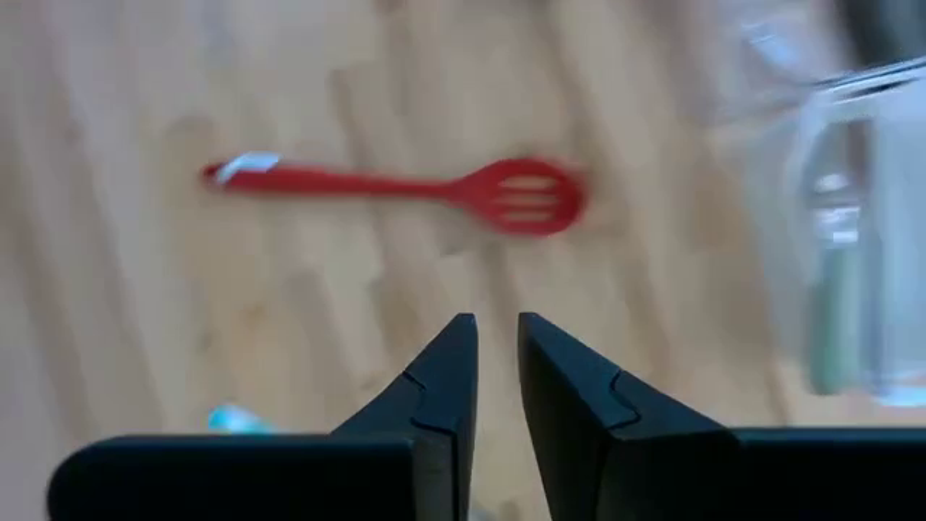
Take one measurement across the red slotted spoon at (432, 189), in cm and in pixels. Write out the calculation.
Real size: about 26.7 cm
Opposite edges: (204, 173), (585, 200)
Size in the image = sqrt((585 - 204)^2 + (200 - 173)^2) = 382 px
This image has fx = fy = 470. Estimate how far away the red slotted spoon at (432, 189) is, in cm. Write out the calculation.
Depth = focal length * real size / size in the image = 470 * 26.7 / 382 = 32.9 cm
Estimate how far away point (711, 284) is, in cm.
35.6
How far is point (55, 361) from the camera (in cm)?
32.4
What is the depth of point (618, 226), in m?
0.35
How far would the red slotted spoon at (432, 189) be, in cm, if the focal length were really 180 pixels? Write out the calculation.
Depth = focal length * real size / size in the image = 180 * 26.7 / 382 = 12.6 cm
